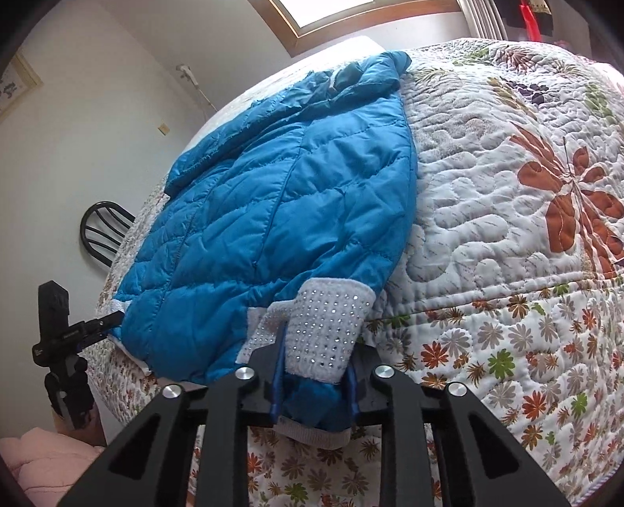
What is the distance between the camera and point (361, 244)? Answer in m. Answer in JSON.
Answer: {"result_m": 0.113}
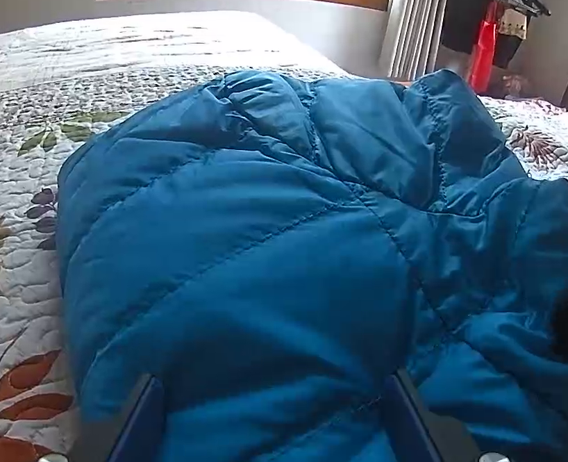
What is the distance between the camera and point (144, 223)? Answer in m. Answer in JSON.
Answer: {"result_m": 0.163}
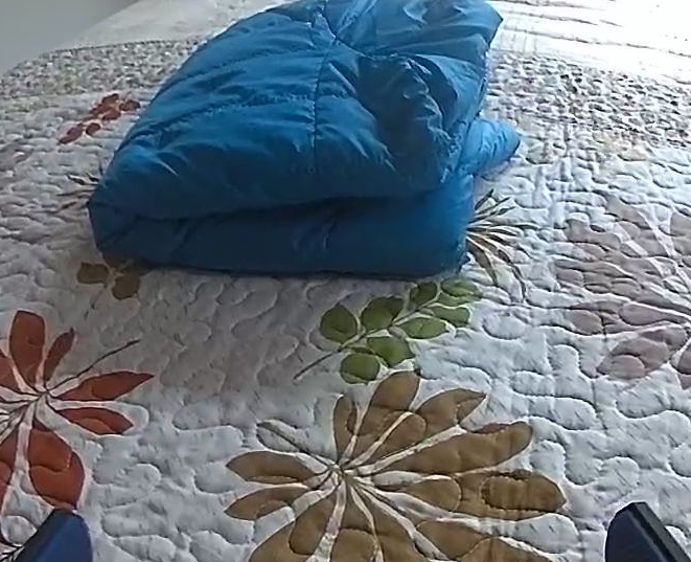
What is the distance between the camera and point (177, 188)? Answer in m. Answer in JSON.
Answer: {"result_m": 0.350}
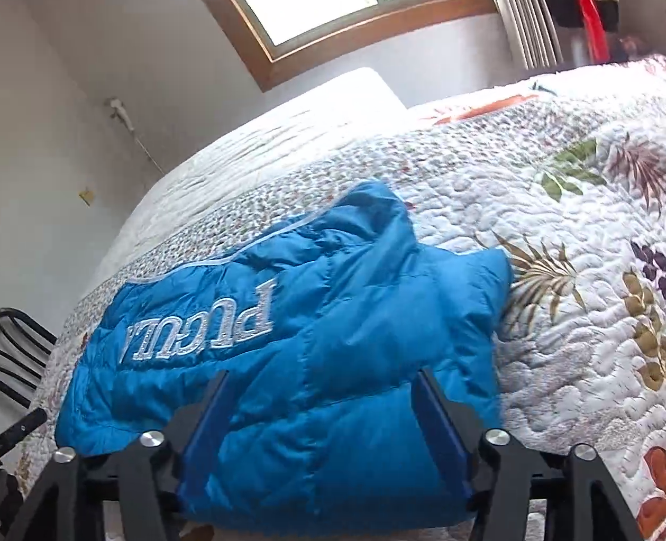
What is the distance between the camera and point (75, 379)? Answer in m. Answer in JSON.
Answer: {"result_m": 0.294}
